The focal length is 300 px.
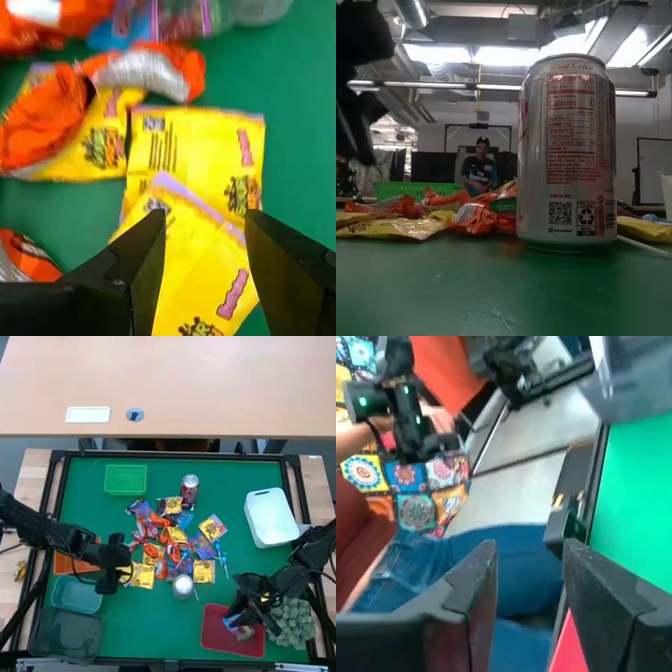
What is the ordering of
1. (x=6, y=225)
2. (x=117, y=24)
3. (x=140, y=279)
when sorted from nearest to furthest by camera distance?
1. (x=140, y=279)
2. (x=6, y=225)
3. (x=117, y=24)

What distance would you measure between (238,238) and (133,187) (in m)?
0.062

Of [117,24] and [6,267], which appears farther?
[117,24]

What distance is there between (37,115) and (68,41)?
0.072 metres

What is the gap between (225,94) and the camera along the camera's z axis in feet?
0.626

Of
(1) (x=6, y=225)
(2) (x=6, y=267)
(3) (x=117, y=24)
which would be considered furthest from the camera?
(3) (x=117, y=24)

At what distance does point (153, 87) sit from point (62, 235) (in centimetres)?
9.7

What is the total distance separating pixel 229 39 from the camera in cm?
20.3

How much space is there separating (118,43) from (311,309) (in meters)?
0.184

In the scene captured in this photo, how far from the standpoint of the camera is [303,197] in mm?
173

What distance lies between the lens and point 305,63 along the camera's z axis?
200 millimetres

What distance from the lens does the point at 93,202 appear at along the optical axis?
0.169m

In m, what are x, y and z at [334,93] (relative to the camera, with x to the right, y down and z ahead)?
(0.107, -0.048, 0.194)

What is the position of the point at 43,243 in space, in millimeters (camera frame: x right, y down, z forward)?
(-67, 40, 161)

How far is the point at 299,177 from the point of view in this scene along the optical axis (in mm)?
177

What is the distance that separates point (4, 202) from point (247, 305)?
0.142m

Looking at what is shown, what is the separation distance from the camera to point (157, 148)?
0.555 ft

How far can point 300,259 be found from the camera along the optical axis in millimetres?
67

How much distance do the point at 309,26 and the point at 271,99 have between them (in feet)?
0.217

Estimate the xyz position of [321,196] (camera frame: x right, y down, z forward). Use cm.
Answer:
(8.9, 1.7, 17.4)

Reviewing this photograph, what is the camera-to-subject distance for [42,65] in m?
0.190

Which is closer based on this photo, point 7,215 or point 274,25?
point 7,215
